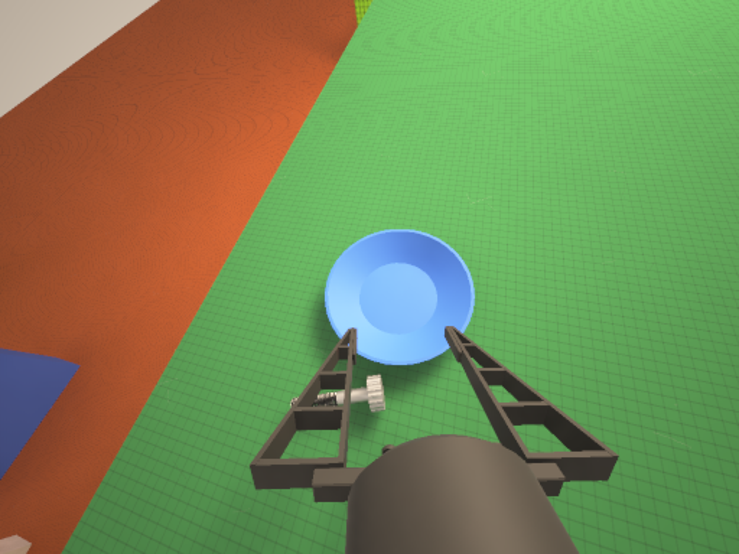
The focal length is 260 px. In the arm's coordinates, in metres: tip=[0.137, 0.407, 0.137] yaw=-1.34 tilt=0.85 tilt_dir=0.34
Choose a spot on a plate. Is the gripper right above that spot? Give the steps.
Plate: pixel (399, 295)
Spot straight below the gripper: (402, 350)
Error right in the picture ≈ 0.001 m
Error up in the picture ≈ 0.060 m
Picture right, in the arm's axes = (cos(yaw), sin(yaw)) = (cos(-1.34), sin(-1.34)) = (0.229, -0.973)
Picture up, in the arm's axes = (-sin(yaw), cos(yaw)) = (0.973, 0.229)
Move = error right · picture right + error up · picture up = 0.001 · (0.229, -0.973) + 0.060 · (0.973, 0.229) = (0.059, 0.013) m
Goal = tip + move = (0.137, 0.407) + (0.059, 0.013) = (0.196, 0.420) m
Distance to move = √(0.059² + 0.013²) = 0.060 m
Lined up (within 0.02 m)? 0.060 ≥ 0.02, so no
